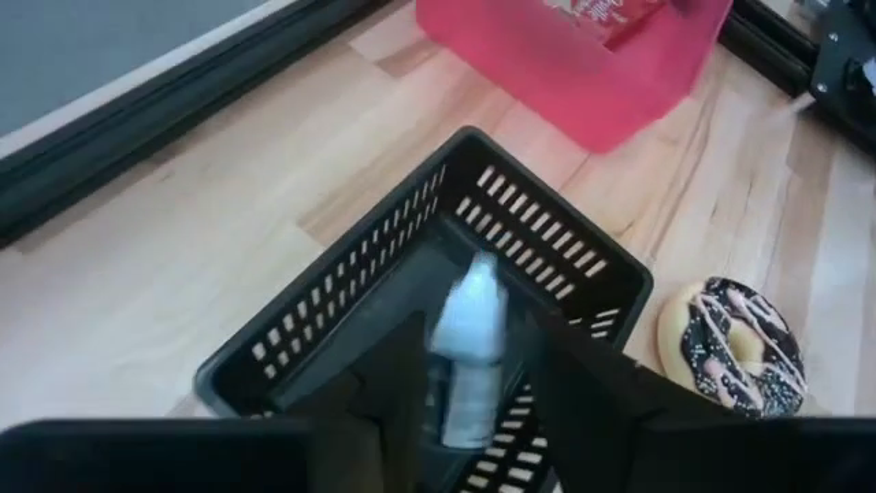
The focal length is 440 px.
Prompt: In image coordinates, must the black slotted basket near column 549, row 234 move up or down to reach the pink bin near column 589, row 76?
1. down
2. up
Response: 2.

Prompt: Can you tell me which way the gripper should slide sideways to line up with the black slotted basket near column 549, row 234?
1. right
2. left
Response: 1.

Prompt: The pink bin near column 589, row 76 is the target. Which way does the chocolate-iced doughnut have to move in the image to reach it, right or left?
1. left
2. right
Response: 1.

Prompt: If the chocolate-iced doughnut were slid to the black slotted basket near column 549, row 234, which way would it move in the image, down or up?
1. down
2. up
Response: 2.

